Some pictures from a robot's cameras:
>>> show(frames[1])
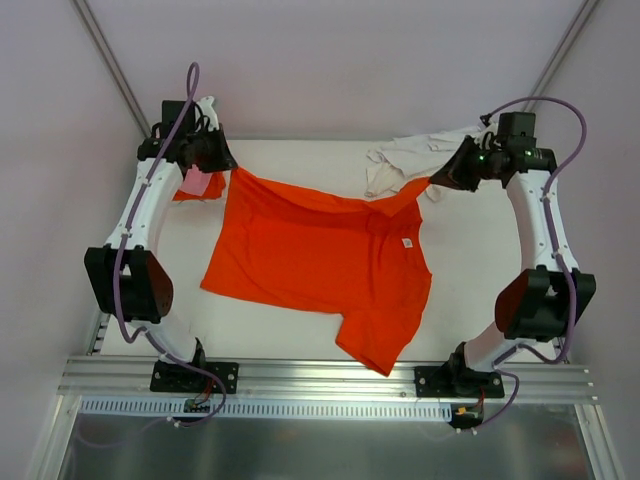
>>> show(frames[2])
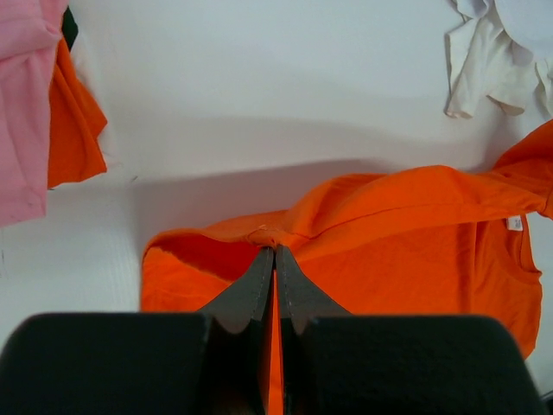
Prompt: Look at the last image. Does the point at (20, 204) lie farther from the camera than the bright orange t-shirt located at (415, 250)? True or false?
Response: false

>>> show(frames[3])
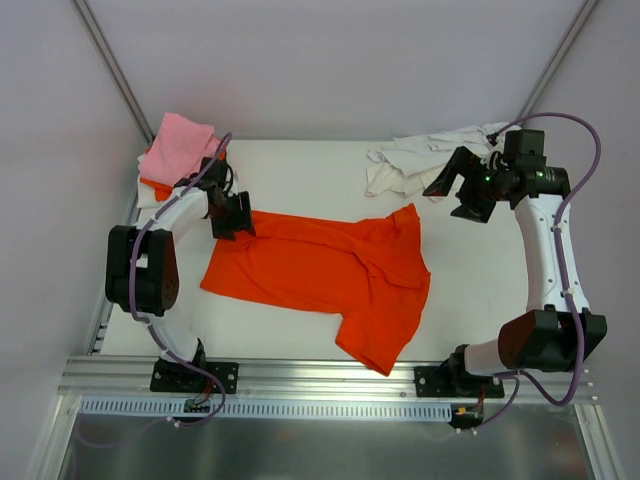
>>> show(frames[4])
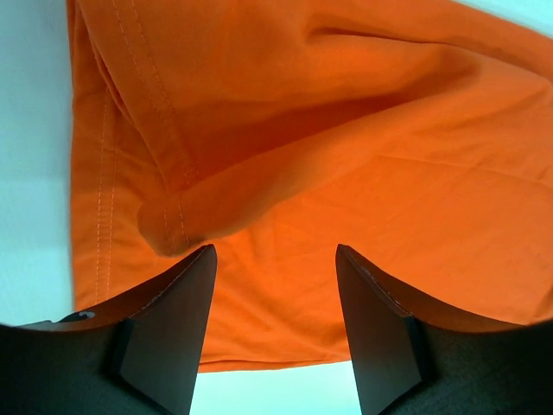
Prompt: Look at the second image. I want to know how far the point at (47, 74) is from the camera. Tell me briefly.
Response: Roughly 237 mm.

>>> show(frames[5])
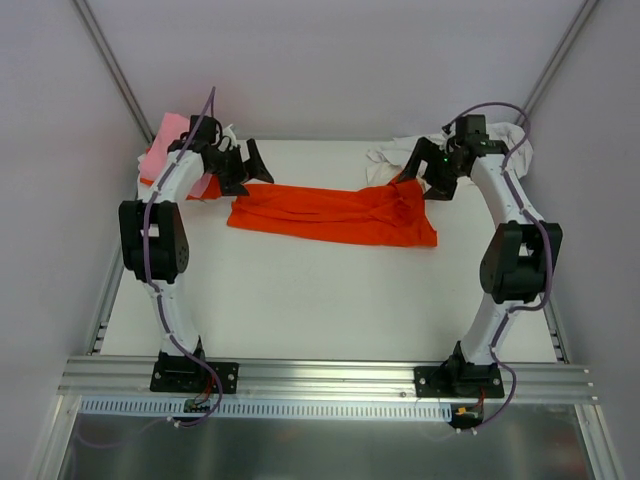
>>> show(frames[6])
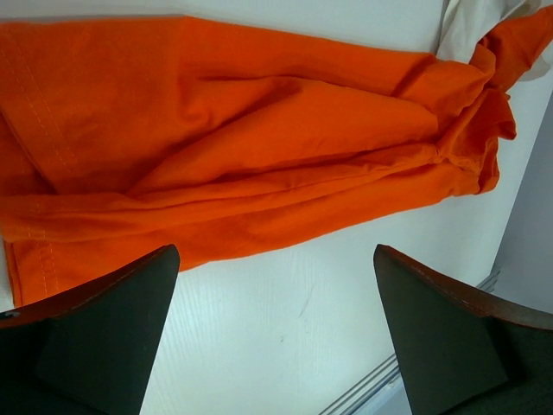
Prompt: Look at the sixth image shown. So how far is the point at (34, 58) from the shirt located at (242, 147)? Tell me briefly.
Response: Estimated: 115 mm.

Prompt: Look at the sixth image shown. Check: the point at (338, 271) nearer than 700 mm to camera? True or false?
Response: true

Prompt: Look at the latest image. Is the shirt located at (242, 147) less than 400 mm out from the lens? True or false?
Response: true

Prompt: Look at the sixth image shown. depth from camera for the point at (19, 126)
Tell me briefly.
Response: Looks like 155 mm.

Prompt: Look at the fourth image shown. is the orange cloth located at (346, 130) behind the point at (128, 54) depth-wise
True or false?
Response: true

